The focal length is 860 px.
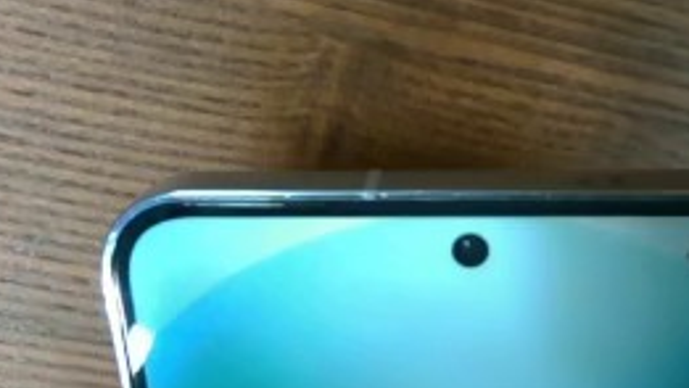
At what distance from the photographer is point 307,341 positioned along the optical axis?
8.5cm

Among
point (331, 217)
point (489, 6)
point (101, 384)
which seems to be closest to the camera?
point (331, 217)

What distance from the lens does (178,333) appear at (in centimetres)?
8.7

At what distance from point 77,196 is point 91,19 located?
0.89 inches

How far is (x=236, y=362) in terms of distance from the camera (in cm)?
8.7

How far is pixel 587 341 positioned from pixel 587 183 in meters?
0.016

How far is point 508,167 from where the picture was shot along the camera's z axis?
0.357 ft

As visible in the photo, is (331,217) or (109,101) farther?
(109,101)

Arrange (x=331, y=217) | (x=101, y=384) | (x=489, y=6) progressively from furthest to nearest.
(x=101, y=384) > (x=489, y=6) > (x=331, y=217)

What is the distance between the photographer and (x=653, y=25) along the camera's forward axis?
3.97 inches

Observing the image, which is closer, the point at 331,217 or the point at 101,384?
the point at 331,217

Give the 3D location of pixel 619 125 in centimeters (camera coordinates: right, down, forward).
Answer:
(3.5, -0.9, 10.6)

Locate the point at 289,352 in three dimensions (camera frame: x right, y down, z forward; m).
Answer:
(-0.005, 0.016, 0.085)

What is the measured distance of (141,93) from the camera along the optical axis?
0.106 meters

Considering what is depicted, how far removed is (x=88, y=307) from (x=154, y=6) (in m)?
0.041

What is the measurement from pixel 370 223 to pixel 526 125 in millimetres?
36

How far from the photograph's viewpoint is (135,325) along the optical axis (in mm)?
87

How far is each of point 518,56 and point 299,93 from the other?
0.027m

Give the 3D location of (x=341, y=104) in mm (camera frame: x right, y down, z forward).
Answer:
(0, -11, 106)

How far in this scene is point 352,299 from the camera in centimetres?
8.3

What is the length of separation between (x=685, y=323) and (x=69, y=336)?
0.264 feet

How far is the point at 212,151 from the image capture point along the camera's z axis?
109mm
